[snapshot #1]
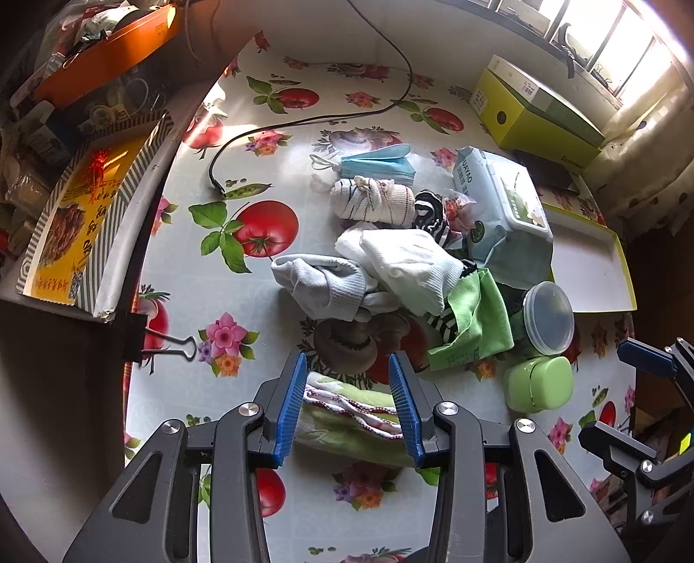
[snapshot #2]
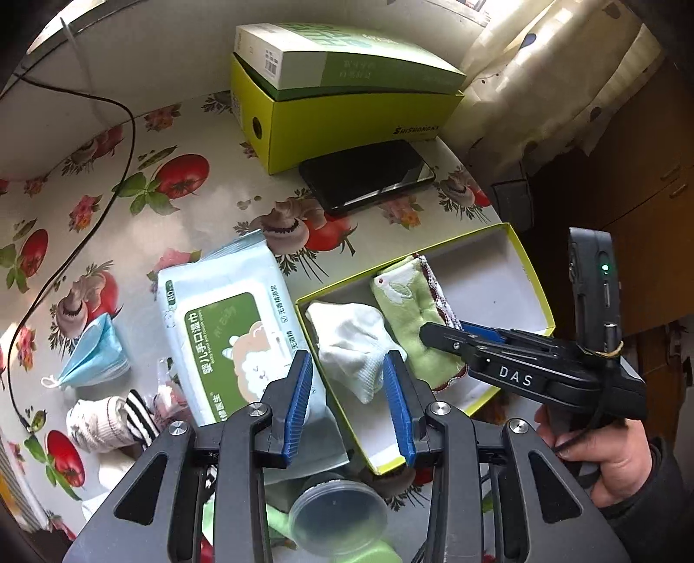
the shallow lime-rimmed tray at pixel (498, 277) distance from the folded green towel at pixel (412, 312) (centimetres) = 16
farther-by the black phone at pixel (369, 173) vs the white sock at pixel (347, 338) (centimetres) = 10
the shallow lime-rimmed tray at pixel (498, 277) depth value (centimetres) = 29
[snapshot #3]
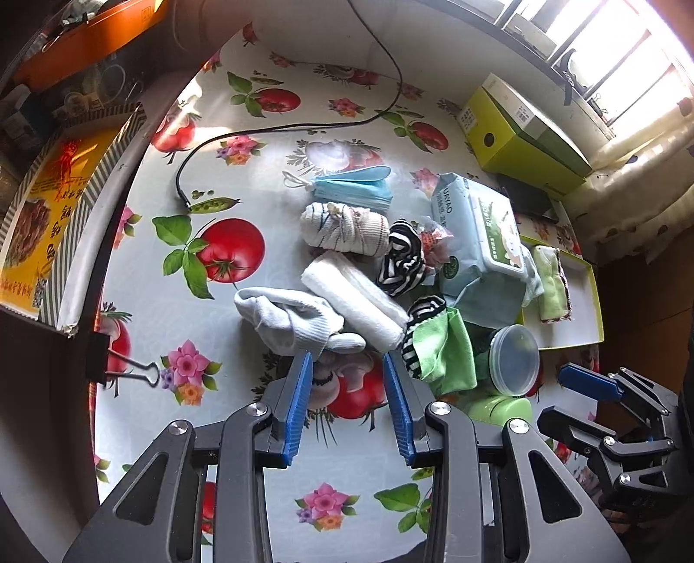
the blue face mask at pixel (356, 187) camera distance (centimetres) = 26
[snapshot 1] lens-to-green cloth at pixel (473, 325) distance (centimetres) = 21
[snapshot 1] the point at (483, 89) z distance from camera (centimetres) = 34
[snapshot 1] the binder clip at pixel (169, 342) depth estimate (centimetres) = 21
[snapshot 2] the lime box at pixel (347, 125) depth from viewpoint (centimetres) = 25
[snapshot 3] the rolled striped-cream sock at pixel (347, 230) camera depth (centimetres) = 23
